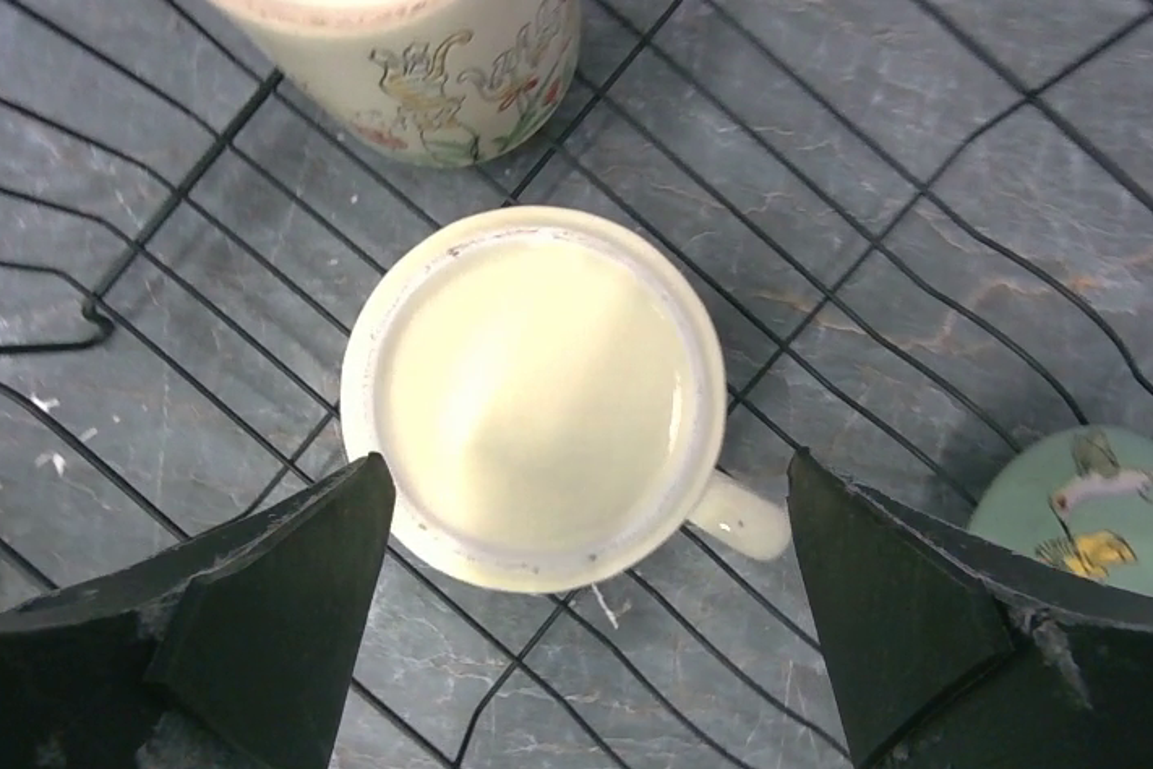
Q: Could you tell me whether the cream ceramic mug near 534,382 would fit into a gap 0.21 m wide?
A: Yes.
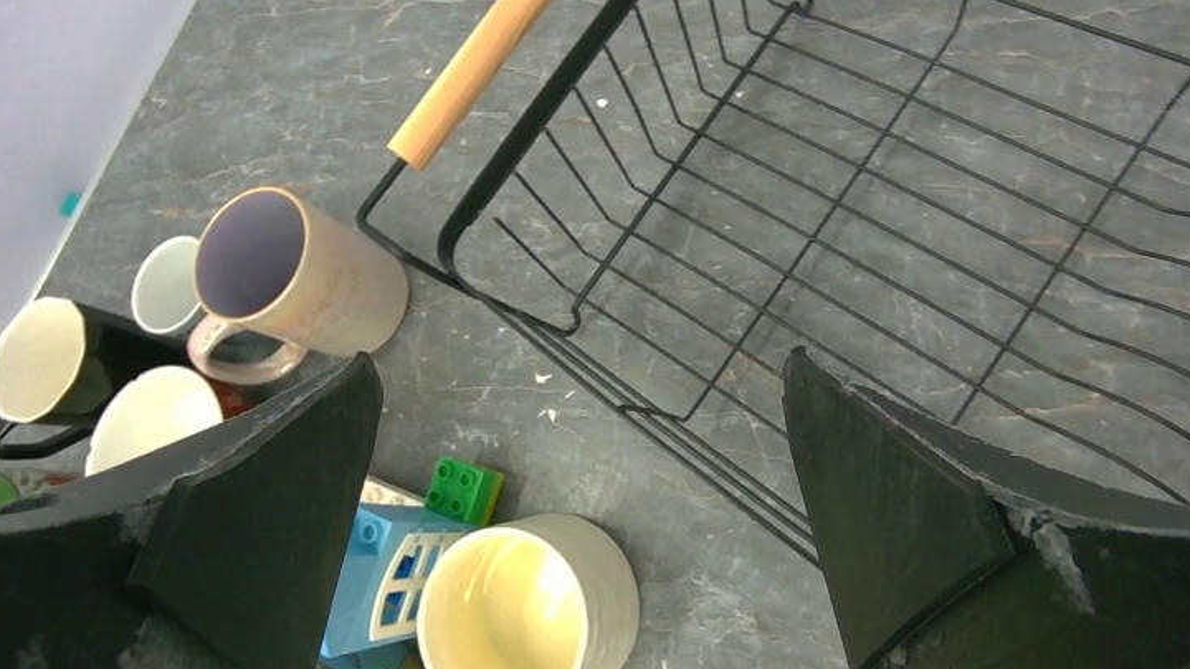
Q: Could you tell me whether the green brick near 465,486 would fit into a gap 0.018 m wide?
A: No.
